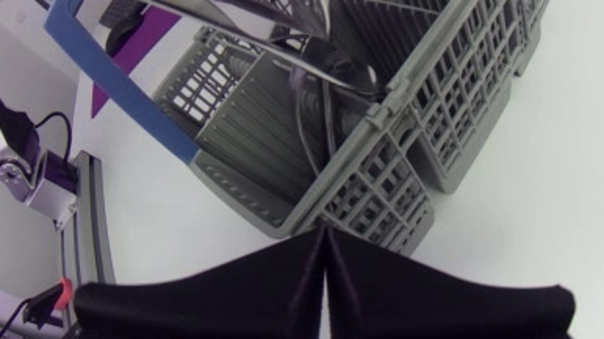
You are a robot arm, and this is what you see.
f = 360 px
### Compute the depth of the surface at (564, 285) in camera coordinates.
roughly 15 cm

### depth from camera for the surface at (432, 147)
roughly 16 cm

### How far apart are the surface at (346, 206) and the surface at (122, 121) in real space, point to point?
roughly 50 cm

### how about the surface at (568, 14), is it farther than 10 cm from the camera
yes

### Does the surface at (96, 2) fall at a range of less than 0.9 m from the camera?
no

